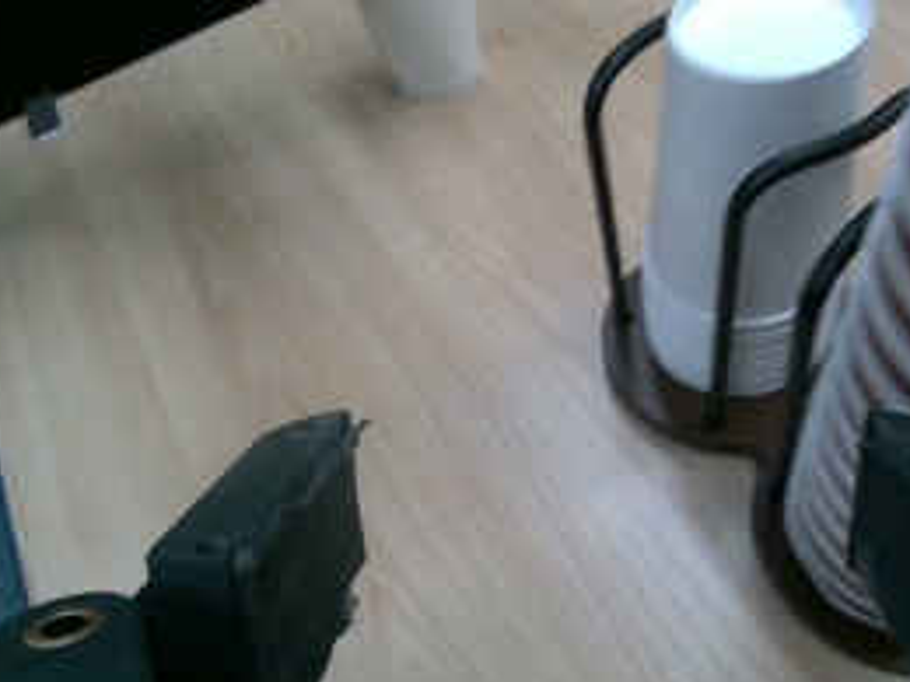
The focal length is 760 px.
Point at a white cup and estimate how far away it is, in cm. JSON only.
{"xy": [407, 40], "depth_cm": 42.1}
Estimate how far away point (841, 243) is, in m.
0.187
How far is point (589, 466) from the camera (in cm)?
30.8
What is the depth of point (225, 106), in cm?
47.9
